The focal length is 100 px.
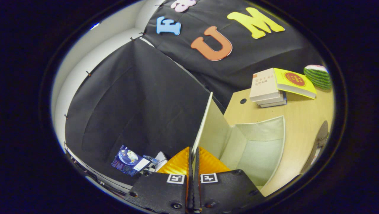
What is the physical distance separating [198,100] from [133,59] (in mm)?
844

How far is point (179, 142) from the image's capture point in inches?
37.84

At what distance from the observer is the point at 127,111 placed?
75.0 centimetres

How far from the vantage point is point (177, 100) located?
899mm

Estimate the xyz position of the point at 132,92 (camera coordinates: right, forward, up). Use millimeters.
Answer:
(-553, 747, 168)

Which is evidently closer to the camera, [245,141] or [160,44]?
[245,141]

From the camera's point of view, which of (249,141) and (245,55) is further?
(245,55)

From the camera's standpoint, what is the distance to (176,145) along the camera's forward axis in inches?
37.59

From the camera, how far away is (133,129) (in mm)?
788

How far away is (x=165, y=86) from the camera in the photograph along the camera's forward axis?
84.2 cm

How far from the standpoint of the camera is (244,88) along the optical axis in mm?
762

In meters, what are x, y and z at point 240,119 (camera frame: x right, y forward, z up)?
(0.315, 0.556, -0.082)

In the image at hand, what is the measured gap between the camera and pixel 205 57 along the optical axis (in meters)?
0.702

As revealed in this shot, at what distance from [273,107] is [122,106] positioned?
1.171 m

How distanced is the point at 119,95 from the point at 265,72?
121.1cm

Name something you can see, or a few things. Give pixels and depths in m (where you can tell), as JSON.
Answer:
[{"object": "cream storage box", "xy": [267, 124], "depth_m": 0.247}, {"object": "watermelon-slice toy", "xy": [318, 75]}, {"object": "wooden table", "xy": [298, 110]}, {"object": "blue carton", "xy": [128, 160], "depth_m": 0.640}]

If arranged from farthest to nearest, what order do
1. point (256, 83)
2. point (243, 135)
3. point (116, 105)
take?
1. point (116, 105)
2. point (256, 83)
3. point (243, 135)

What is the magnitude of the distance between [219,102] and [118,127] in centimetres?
111.2
